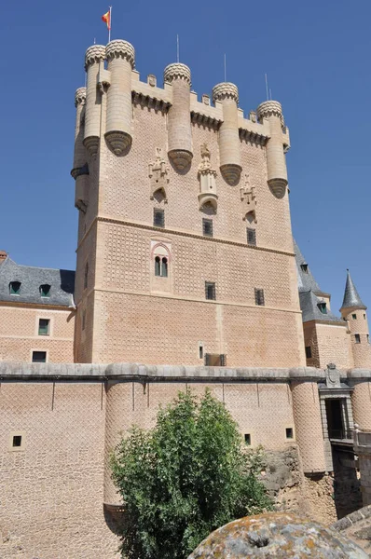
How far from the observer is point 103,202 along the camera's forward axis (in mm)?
21328

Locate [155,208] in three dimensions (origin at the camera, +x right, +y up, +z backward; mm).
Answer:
(-1598, 3763, -22766)

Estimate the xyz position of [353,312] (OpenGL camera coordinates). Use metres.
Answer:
(12.14, -2.39, -31.12)

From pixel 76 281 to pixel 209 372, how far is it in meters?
10.1

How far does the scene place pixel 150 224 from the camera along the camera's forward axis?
73.2ft

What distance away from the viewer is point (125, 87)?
73.7 ft

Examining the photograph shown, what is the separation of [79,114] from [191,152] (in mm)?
7960

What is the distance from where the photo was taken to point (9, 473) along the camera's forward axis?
46.4ft

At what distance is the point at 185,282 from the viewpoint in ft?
73.9

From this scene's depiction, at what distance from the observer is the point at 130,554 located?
465 inches

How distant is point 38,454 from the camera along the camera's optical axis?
14664mm

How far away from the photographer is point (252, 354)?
2319cm

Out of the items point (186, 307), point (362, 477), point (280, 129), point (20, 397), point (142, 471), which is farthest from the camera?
point (280, 129)

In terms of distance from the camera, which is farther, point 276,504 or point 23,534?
point 276,504

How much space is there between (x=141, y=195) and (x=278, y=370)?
11.1 meters

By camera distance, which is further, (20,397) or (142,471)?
(20,397)

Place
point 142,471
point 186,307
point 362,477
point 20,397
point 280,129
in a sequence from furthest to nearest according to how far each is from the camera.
point 280,129 > point 186,307 > point 362,477 > point 20,397 > point 142,471

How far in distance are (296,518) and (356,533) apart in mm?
3889

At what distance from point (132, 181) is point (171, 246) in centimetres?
391

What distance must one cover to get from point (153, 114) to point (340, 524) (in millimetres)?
21614

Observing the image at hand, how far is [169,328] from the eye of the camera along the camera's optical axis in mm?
21438

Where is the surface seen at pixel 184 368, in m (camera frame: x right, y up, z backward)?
(-0.06, -3.69, -17.91)

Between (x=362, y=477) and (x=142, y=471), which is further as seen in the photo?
(x=362, y=477)
